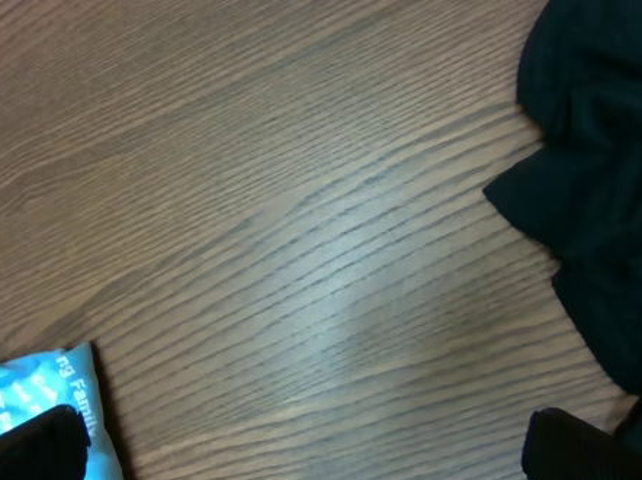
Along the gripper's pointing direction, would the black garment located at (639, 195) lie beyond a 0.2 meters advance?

No.

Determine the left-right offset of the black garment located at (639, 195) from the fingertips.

Right 0.17 meters.

